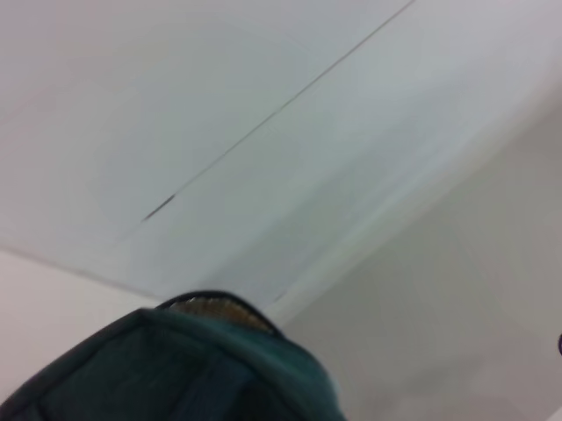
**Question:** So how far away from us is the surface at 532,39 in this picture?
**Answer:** 91.4 cm

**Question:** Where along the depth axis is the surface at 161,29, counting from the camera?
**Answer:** 41.7 cm

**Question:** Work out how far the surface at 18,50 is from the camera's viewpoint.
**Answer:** 36.0 cm

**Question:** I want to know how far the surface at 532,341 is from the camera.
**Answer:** 131.7 cm

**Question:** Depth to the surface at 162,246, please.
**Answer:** 69.9 cm

